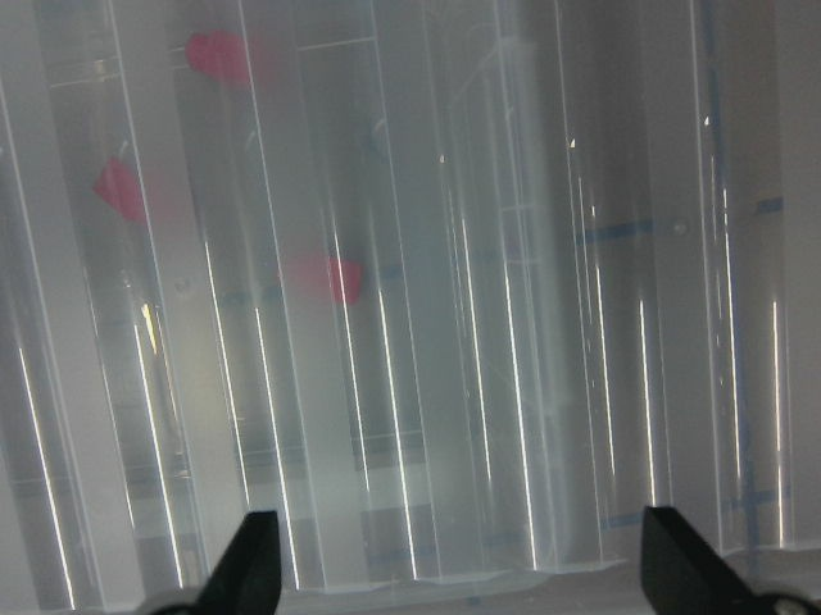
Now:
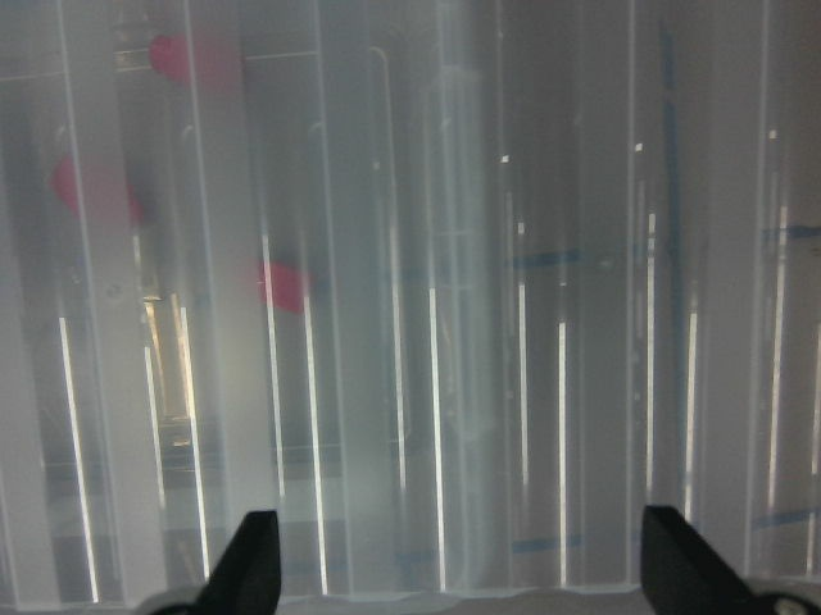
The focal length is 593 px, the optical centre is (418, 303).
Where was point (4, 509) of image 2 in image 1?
[87, 514]
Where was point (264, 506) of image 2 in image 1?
[348, 495]
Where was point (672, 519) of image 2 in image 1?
on the gripper
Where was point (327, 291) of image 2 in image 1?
[399, 274]
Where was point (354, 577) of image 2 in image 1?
[442, 560]
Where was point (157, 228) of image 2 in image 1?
[223, 222]
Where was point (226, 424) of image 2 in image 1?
[304, 415]
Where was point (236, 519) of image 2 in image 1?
[320, 509]
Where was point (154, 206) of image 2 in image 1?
[219, 200]
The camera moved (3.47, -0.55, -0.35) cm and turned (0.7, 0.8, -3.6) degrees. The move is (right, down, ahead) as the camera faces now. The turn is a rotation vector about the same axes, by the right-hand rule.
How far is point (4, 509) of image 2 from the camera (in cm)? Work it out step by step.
Same point in image 1: (87, 514)
Lens distortion: small
Without the rotation = (87, 514) rotated by (-0.7, -0.8, 3.6) degrees = (62, 502)
Disparity in x = 62 - 4 = 58 px
Pixels from centre = 62 - 418 = -356 px
Depth = (focal length * move right - pixels from centre * move ahead) / disparity = (593 * 3.47 - (-356) * (-0.35)) / 58 = (2057.71 - 124.6) / 58 = 1933.11 / 58 = 33.3 cm
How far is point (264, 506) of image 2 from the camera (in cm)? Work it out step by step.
Same point in image 1: (348, 495)
Lens distortion: small
Without the rotation = (348, 495) rotated by (-0.7, -0.8, 3.6) degrees = (327, 498)
Disparity in x = 327 - 264 = 63 px
Pixels from centre = 327 - 418 = -91 px
Depth = (focal length * move right - pixels from centre * move ahead) / disparity = (593 * 3.47 - (-91) * (-0.35)) / 63 = (2057.71 - 31.85) / 63 = 2025.86 / 63 = 32.2 cm
